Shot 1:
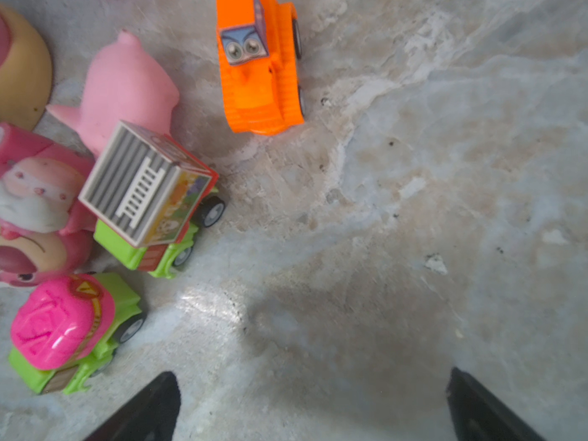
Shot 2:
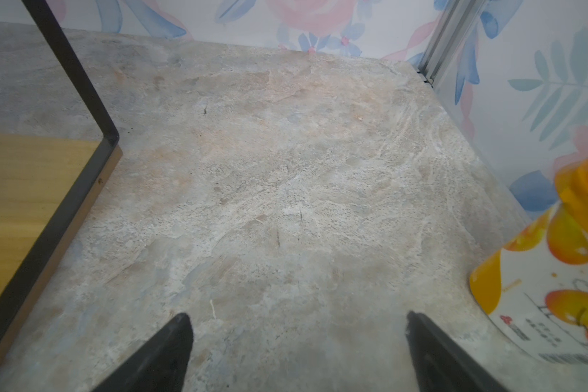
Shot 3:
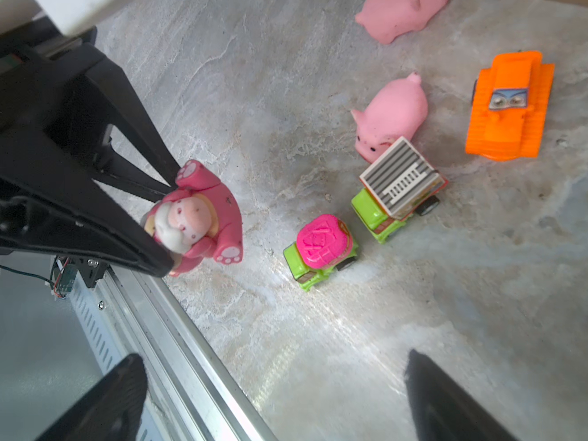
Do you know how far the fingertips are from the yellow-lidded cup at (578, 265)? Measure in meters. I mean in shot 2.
Approximately 0.133 m
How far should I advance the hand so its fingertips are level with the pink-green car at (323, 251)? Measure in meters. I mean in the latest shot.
Approximately 0.076 m
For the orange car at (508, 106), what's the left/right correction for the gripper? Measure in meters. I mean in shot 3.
Right: 0.105 m
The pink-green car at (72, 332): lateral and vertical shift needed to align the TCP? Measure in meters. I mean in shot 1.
Left: 0.083 m, up: 0.013 m
